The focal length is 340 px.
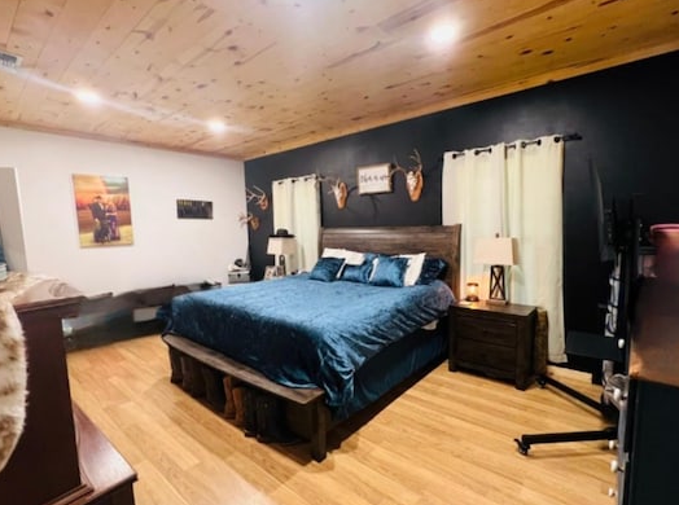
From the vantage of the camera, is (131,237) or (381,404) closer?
(381,404)

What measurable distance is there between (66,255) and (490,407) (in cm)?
456

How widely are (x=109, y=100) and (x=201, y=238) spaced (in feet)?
7.86

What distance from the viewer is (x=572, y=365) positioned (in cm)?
286

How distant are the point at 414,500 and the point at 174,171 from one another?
15.5ft

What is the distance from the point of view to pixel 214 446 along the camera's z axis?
2.07m

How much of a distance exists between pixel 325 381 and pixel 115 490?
1.24 meters

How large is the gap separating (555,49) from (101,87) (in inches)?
132

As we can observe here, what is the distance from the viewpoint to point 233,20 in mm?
1885

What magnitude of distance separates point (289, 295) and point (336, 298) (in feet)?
1.34

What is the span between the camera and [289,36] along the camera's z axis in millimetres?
2081

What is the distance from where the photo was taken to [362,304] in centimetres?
255

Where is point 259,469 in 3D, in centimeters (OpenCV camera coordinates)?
(-45, 123, 187)

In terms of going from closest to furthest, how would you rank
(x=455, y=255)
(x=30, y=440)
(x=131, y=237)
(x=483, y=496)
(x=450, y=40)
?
(x=30, y=440) → (x=483, y=496) → (x=450, y=40) → (x=455, y=255) → (x=131, y=237)

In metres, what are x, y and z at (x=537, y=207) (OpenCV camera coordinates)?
(1.67, -0.37, 2.90)

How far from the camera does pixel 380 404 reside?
2.52m

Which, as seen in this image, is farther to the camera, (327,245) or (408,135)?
(327,245)

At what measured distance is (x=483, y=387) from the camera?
2.71 meters

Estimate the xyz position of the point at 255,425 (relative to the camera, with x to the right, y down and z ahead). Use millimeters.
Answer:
(-535, 1112, 2139)

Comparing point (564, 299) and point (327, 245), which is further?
point (327, 245)

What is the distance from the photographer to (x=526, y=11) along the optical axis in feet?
6.30

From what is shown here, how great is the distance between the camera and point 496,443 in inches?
79.9

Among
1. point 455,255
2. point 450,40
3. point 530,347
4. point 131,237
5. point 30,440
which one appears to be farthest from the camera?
point 131,237
